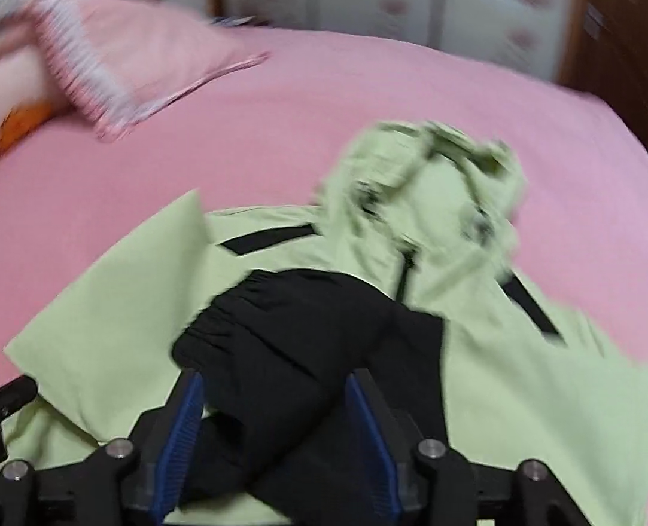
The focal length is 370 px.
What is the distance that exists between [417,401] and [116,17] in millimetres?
883

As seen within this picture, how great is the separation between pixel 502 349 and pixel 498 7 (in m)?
1.931

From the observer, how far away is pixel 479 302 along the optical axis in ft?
0.987

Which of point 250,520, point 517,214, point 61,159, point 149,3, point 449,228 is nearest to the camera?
point 250,520

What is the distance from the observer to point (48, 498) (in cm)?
5.0

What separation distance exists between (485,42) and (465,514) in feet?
6.888

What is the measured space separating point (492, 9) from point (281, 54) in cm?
129.6

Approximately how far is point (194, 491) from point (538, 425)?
24.7 centimetres

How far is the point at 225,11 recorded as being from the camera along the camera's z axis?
1.928 m

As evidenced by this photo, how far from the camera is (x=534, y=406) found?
237 mm

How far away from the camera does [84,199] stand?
1.353ft

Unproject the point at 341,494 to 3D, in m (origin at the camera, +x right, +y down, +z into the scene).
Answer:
(0.015, 0.140, 0.191)

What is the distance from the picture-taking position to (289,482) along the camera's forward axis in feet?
0.633

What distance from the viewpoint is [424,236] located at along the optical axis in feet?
1.203

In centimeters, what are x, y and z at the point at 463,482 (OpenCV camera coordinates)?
(3.2, 4.6, 6.4)

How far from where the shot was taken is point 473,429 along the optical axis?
229mm

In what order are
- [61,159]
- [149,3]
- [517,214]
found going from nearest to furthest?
[517,214]
[61,159]
[149,3]

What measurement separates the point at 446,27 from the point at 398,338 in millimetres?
1946

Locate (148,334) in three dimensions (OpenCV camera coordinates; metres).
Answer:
(-0.120, 0.049, 0.229)

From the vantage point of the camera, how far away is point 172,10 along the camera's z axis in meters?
0.780

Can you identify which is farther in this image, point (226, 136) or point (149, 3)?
point (149, 3)

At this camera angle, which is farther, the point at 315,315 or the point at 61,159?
the point at 61,159

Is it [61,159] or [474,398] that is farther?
[61,159]
